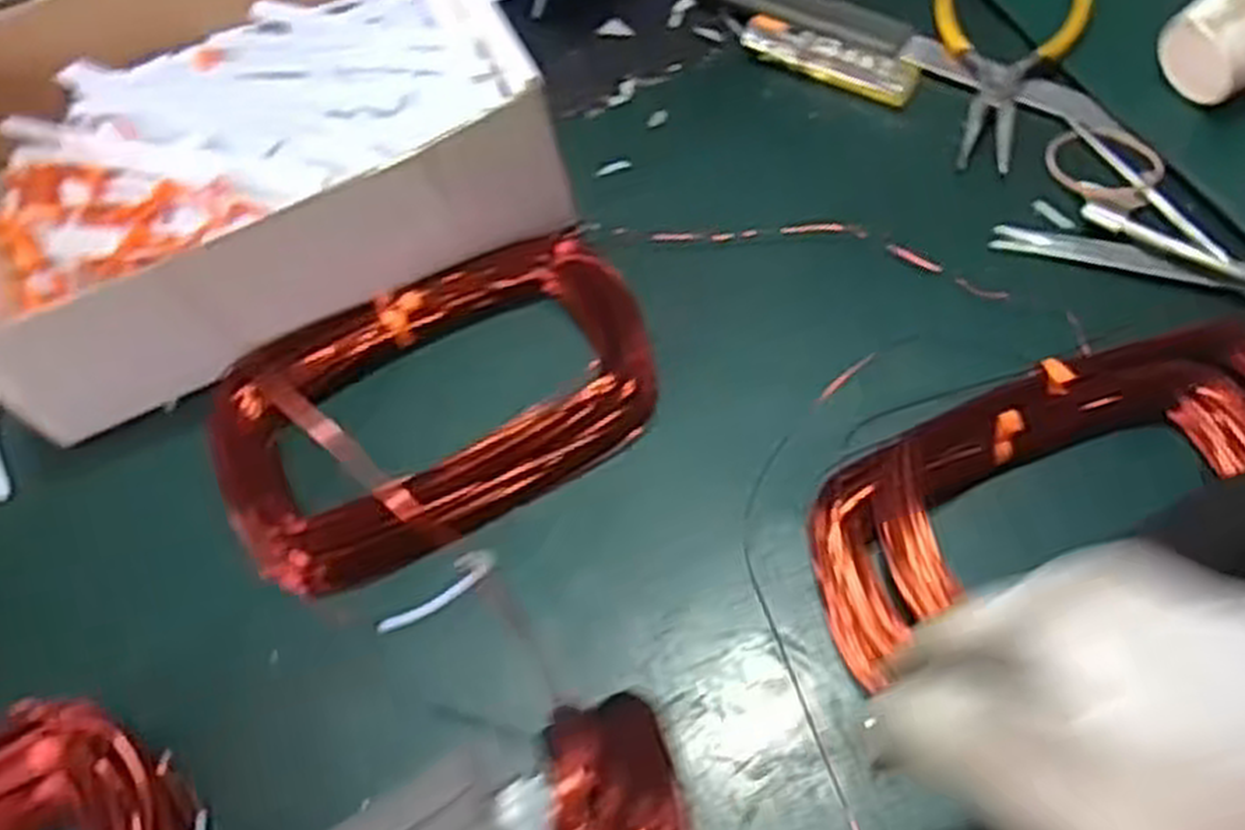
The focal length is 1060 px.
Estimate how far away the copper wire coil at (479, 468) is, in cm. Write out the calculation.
Opposite edges: (225, 509), (642, 315)
Physical size ≈ 18.6 cm
Size in the image = √((642 − 225)² + (509 − 315)²) = 460 px
Distance from the camera = focal length × physical size / size in the image = 1060 × 18.6 / 460 = 42.9 cm
